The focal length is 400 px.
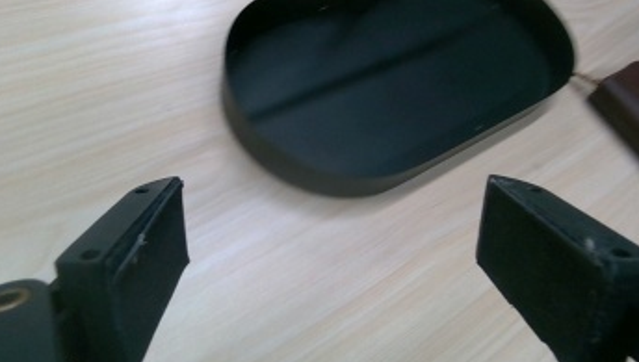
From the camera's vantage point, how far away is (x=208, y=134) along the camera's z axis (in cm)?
24.1

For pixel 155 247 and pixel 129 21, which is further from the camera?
pixel 129 21

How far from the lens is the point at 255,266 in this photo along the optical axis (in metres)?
0.21

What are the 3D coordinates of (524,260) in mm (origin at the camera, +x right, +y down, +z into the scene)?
(41, 16, 84)

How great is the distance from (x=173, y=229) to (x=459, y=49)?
1.024 ft

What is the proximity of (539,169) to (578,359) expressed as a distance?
10.15 inches

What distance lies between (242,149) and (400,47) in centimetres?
15.8

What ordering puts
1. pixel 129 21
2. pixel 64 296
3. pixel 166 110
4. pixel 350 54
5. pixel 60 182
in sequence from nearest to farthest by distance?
pixel 64 296, pixel 60 182, pixel 166 110, pixel 129 21, pixel 350 54

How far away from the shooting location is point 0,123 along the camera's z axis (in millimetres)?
211

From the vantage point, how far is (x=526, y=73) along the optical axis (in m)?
0.34

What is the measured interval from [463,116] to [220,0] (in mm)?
200

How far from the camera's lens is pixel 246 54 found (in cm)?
27.5

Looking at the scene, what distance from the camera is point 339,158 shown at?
0.26 meters

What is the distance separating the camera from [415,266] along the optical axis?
0.785ft

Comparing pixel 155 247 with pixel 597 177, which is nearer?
pixel 155 247

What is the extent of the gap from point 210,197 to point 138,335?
0.516 ft

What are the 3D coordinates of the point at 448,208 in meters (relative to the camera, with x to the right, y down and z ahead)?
(0.082, 0.018, 0.263)

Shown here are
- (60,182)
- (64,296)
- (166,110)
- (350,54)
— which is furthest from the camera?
(350,54)

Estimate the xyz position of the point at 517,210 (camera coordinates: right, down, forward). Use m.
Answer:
(0.041, 0.006, 0.086)

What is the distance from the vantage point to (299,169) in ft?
0.72

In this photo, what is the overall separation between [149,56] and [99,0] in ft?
0.20

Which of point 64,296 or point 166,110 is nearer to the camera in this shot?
point 64,296

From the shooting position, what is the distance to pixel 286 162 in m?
0.22
